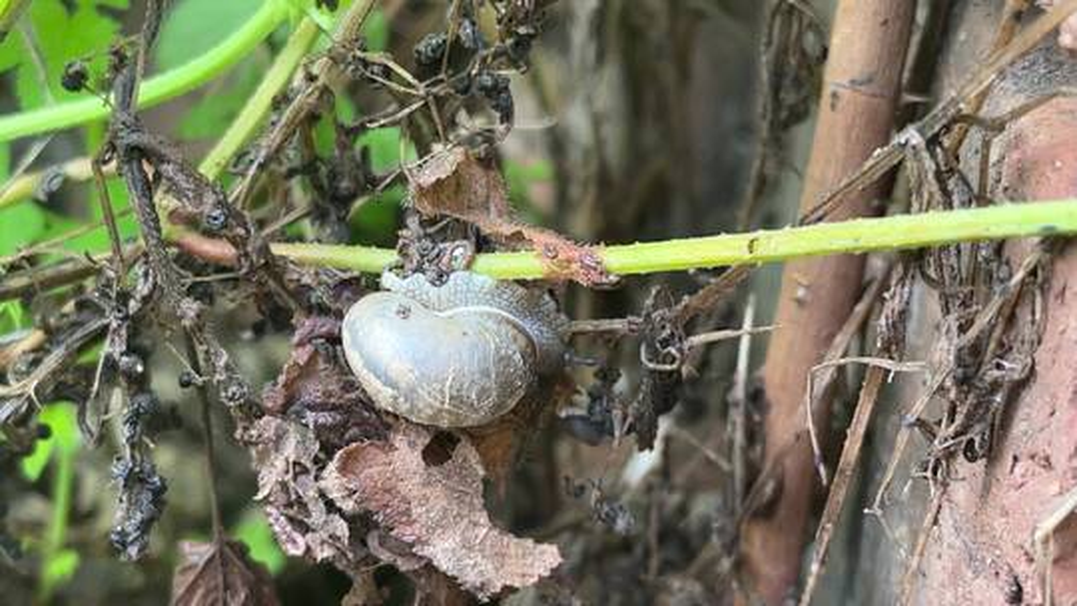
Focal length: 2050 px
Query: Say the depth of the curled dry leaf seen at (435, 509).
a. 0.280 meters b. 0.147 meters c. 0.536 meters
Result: a
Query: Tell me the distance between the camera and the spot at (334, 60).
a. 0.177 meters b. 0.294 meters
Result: b
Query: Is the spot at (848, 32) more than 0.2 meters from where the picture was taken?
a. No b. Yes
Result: b
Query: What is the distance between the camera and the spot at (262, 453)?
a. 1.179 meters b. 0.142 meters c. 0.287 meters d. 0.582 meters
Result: c
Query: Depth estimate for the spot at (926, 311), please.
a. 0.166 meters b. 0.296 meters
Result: b
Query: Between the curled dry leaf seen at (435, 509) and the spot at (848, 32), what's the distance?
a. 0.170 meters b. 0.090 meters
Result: b
